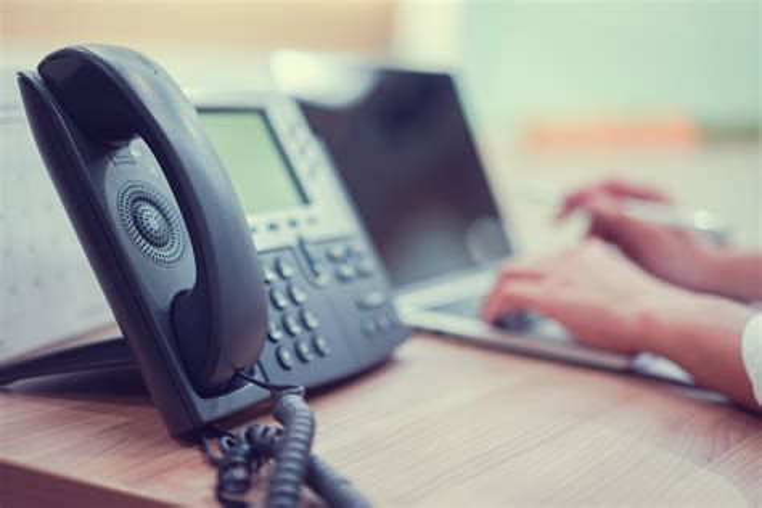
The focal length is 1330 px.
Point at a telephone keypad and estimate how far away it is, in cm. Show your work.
Pixel: (325, 312)
Opposite edges: (312, 385), (338, 240)
Apparent span = √((338 − 312)² + (385 − 240)²) = 147 px
Real span ≈ 9.8 cm
Depth = focal length × real span ÷ apparent span = 1330 × 9.8 ÷ 147 = 88.7 cm
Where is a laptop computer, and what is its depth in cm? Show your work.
Pixel: (428, 201)
Opposite edges: (303, 57), (608, 368)
Apparent span = √((608 − 303)² + (368 − 57)²) = 436 px
Real span ≈ 38.7 cm
Depth = focal length × real span ÷ apparent span = 1330 × 38.7 ÷ 436 = 118.1 cm
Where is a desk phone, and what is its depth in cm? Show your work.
Pixel: (203, 235)
Opposite edges: (52, 55), (331, 380)
Apparent span = √((331 − 52)² + (380 − 55)²) = 428 px
Real span ≈ 24.7 cm
Depth = focal length × real span ÷ apparent span = 1330 × 24.7 ÷ 428 = 76.8 cm
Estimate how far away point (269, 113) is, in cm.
97.9
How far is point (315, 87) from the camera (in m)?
1.117
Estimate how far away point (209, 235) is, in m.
0.740
